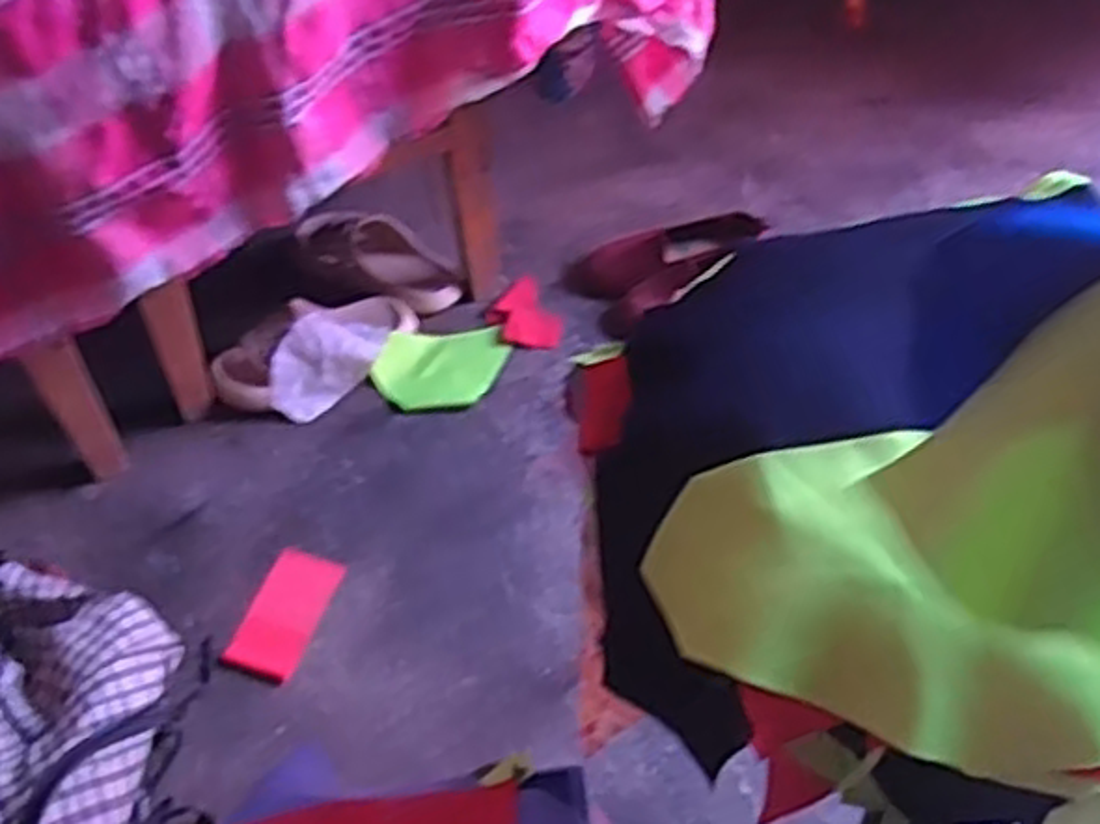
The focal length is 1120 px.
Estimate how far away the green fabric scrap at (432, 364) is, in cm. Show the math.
Opposite edges: (369, 372), (504, 366)
Physical size: about 14.5 cm
Size in the image = sqrt((504 - 369)^2 + (372 - 366)^2) = 135 px
Depth = focal length * physical size / size in the image = 1120 * 14.5 / 135 = 120.3 cm
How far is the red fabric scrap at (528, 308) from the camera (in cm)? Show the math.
Opposite edges: (505, 289), (556, 347)
Physical size: about 8.7 cm
Size in the image = sqrt((556 - 505)^2 + (347 - 289)^2) = 77 px
Depth = focal length * physical size / size in the image = 1120 * 8.7 / 77 = 126.5 cm
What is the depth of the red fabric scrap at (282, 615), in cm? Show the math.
Opposite edges: (314, 555), (252, 674)
Physical size: about 12.0 cm
Size in the image = sqrt((314 - 252)^2 + (674 - 555)^2) = 134 px
Depth = focal length * physical size / size in the image = 1120 * 12.0 / 134 = 100.3 cm
